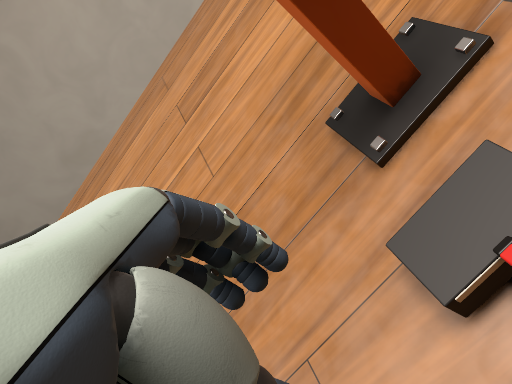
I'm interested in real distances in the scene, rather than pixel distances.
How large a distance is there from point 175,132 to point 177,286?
964 mm

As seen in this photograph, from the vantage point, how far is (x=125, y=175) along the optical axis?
116.4cm

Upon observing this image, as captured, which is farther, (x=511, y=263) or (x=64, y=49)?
(x=64, y=49)

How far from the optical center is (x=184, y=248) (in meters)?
0.16

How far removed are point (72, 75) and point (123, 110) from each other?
481 mm

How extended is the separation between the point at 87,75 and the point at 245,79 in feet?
9.13

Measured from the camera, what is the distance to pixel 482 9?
45.2cm

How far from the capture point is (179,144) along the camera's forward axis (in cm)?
95.5

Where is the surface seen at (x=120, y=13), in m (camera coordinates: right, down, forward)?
(-1.062, -1.399, 3.001)

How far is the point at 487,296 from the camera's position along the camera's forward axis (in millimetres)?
322

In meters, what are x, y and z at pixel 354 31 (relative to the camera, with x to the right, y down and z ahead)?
(0.103, -0.168, 0.400)

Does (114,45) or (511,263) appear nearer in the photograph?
(511,263)

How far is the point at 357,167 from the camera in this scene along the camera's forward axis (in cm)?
49.4

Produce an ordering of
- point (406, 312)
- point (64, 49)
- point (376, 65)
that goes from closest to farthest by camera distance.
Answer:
point (406, 312) < point (376, 65) < point (64, 49)

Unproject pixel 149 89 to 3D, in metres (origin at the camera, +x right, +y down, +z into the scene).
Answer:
(-0.378, -0.364, 1.361)

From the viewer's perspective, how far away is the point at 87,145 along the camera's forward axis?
3.45 m

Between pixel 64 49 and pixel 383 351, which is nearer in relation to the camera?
pixel 383 351

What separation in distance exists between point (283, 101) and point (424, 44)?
265 millimetres

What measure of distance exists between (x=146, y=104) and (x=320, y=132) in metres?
0.90

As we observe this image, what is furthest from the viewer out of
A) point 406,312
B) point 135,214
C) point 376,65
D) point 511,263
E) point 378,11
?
point 378,11

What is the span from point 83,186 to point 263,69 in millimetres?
996

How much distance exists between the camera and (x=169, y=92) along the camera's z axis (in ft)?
3.88

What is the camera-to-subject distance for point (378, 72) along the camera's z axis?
43.7 cm
